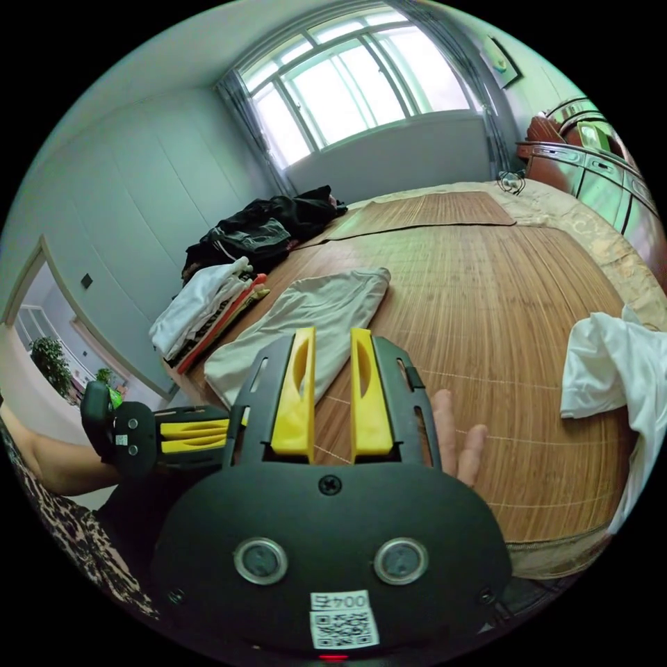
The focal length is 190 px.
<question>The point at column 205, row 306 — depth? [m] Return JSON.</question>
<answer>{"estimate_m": 0.516}</answer>
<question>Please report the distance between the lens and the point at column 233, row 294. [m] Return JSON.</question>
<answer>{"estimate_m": 0.576}</answer>
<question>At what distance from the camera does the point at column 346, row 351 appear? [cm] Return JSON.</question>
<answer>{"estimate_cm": 32.2}</answer>
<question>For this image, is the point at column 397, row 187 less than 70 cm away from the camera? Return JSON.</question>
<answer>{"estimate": false}</answer>
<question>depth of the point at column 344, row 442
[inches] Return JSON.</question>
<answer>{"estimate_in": 8.6}</answer>
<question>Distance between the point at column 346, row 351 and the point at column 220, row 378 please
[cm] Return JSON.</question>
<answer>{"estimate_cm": 28.1}</answer>
